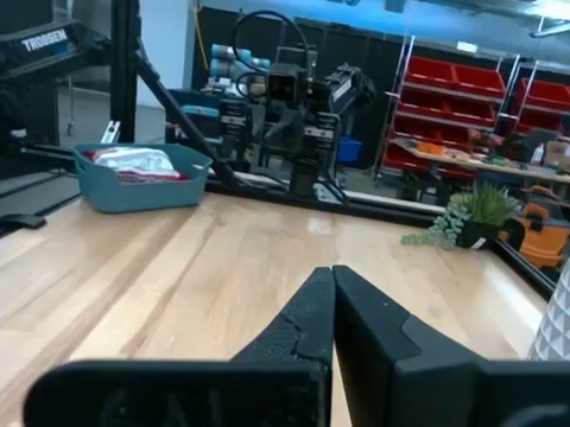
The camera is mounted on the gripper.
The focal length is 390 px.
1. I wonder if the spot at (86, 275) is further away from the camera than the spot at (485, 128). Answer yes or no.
No.
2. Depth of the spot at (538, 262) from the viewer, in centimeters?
274.4
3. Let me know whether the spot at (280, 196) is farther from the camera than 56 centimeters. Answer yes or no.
Yes.
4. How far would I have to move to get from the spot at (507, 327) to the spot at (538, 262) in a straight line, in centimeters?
279.7
